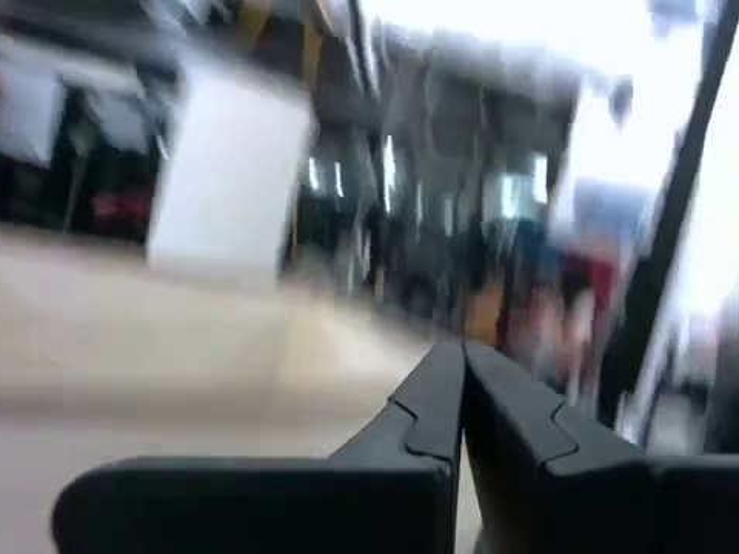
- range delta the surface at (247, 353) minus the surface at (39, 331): 99 mm
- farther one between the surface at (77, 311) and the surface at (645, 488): the surface at (77, 311)
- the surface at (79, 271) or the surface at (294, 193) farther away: the surface at (294, 193)
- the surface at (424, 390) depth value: 79 mm
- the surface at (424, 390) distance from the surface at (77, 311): 404 mm
